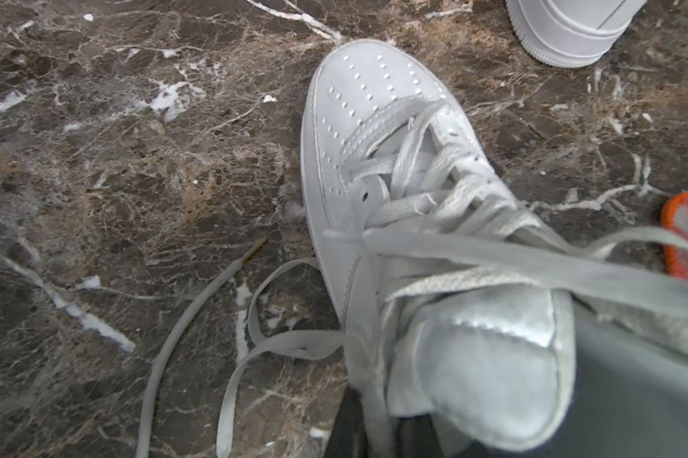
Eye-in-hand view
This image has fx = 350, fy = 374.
Is the tongue at (482, 368) more than 2 cm wide?
Answer: Yes.
In which direction, left or right, would the tongue at (482, 368) need to slide to be horizontally centred in this wrist-camera image?
Answer: Left.
